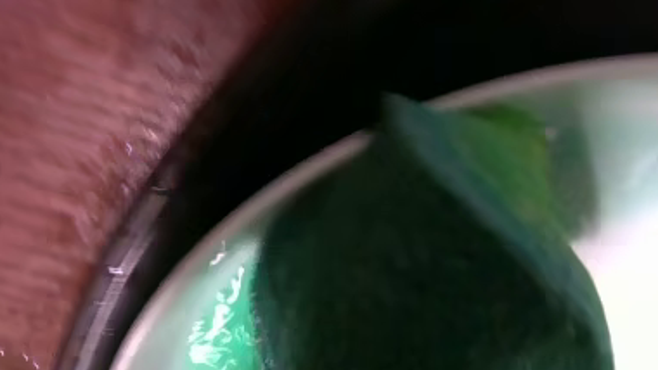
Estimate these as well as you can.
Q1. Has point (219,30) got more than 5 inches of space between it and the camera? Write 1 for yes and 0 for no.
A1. 0

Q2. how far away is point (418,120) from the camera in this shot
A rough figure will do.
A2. The camera's distance to point (418,120) comes out to 3 inches.

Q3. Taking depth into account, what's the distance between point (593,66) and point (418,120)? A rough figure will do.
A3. distance from point (593,66) to point (418,120) is roughly 1 inch

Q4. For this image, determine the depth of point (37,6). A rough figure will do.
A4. The depth of point (37,6) is 4 inches.

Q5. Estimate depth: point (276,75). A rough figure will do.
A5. The camera's distance to point (276,75) comes out to 4 inches.

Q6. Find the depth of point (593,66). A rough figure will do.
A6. The camera's distance to point (593,66) comes out to 3 inches.

